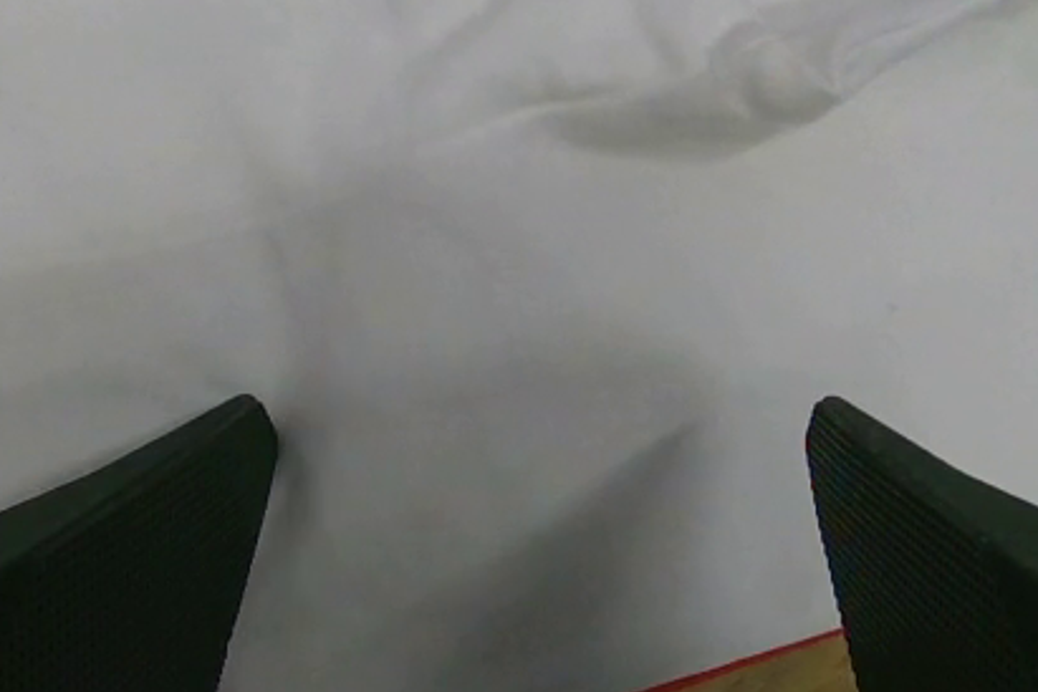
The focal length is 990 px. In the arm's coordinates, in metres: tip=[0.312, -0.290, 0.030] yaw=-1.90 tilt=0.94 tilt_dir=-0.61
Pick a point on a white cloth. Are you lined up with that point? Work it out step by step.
White cloth: pixel (536, 84)
Going straight down, the gripper lands at: (497, 413)
Offset right in the picture ≈ 0.006 m
Offset up in the picture ≈ 0.056 m
Picture right, in the arm's axes = (cos(yaw), sin(yaw)) = (cos(-1.90), sin(-1.90)) = (-0.323, -0.946)
Picture up, in the arm's axes = (-sin(yaw), cos(yaw)) = (0.946, -0.323)
Move = offset right * picture right + offset up * picture up = 0.006 * (-0.323, -0.946) + 0.056 * (0.946, -0.323) = (0.051, -0.024) m
Goal = tip + move = (0.312, -0.290) + (0.051, -0.024) = (0.363, -0.314) m
Length of the move = sqrt(0.051^2 + (-0.024)^2) = 0.056 m
Lined up (within 0.02 m)? 0.056 >= 0.02, so no
